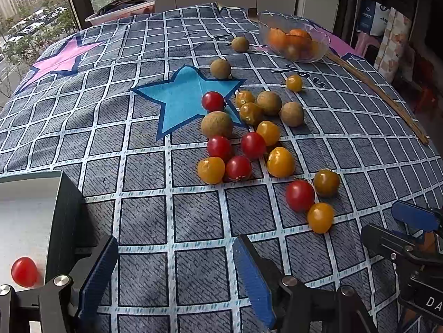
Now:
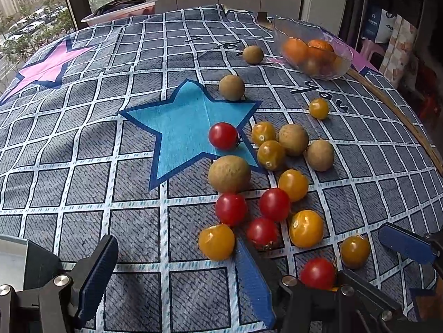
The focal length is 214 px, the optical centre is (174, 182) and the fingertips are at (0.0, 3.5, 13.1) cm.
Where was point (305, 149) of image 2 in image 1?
[279, 110]
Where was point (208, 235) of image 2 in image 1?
[203, 162]
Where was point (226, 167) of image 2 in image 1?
[213, 117]
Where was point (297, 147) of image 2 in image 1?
[271, 107]
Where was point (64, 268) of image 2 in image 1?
[87, 203]
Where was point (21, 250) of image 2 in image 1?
[51, 188]
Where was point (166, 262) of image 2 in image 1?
[170, 187]
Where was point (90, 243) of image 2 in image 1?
[109, 179]
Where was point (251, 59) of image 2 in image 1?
[238, 47]
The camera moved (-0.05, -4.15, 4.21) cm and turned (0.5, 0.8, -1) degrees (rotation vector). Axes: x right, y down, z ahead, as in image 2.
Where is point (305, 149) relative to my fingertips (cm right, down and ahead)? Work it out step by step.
Same point in image 1: (279, 110)
Lens distortion: too large to triangulate
Estimated depth: about 14.0 cm
Right of the camera: about 10.0 cm
Down from the camera: about -2.5 cm
Offset = (right, down, depth) - fingertips = (10.0, -2.5, 14.0) - (0.0, 3.5, 13.1) = (10.0, -6.0, 0.9) cm
Between the fingers? no
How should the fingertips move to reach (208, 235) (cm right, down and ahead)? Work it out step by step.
Same point in image 1: (203, 162)
Lens distortion: small
With the camera's turn undone = (203, 162) rotated by (-0.5, -0.8, 1) degrees = (200, 164)
Parallax in y = 164 - 235 = -71 px
Pixels from centre = 164 - 182 = -18 px
Depth = (focal length * move down - pixels from centre * move ahead) / parallax = (214 * (-4.15) - (-18) * 4.21) / (-71) = (-888.1 - (-75.78)) / (-71) = -812.32 / (-71) = 11.4 cm
Right of the camera = (x - centre x) * depth / focal length = (208 - 174) * 11.4 / 214 = 1.8 cm
Down from the camera = (y - centre y) * depth / focal length = (235 - 182) * 11.4 / 214 = 2.8 cm
Offset = (right, down, depth) - fingertips = (1.8, 2.8, 11.4) - (0.0, 3.5, 13.1) = (1.8, -0.7, -1.7) cm
Between the fingers? maybe
